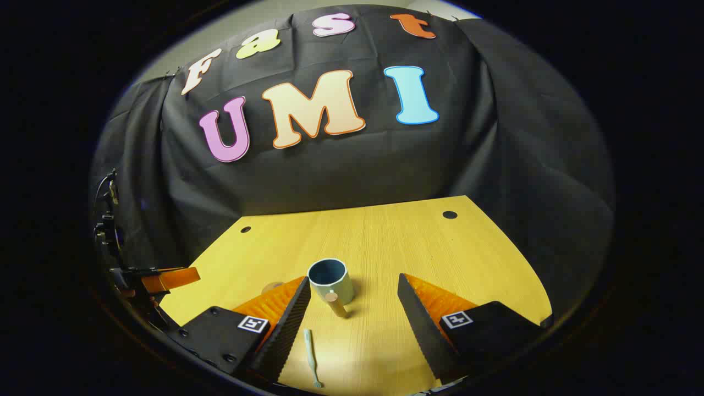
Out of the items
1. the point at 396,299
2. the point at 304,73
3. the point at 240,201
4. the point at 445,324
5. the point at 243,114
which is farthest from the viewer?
the point at 240,201

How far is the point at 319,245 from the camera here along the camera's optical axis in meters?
0.52

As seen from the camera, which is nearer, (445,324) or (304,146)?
(445,324)

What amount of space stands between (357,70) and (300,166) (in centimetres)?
51.8

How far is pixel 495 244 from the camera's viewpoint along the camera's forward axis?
0.35m

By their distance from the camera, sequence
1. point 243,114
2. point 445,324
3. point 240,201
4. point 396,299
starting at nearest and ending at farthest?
point 445,324
point 396,299
point 243,114
point 240,201

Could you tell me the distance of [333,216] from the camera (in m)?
0.68

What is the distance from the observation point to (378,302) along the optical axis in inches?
11.91

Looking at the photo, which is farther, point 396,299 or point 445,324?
point 396,299

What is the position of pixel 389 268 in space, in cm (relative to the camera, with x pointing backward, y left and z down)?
(-39.0, -8.8, 17.5)

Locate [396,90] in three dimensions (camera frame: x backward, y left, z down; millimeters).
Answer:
(-541, -173, -493)

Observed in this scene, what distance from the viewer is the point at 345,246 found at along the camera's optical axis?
0.50m

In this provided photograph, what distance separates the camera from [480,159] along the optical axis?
0.61 metres

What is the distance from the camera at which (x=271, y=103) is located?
22.04 inches

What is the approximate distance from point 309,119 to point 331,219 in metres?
0.45

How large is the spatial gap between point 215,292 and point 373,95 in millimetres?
925

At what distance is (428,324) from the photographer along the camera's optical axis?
2.76 inches

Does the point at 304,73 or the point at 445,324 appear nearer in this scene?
the point at 445,324

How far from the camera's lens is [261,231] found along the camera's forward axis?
643mm

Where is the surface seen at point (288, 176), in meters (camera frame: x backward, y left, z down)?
(-0.714, 0.271, -0.126)

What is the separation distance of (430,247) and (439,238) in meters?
0.05

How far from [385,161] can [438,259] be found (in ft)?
1.49

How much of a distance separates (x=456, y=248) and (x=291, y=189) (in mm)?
668
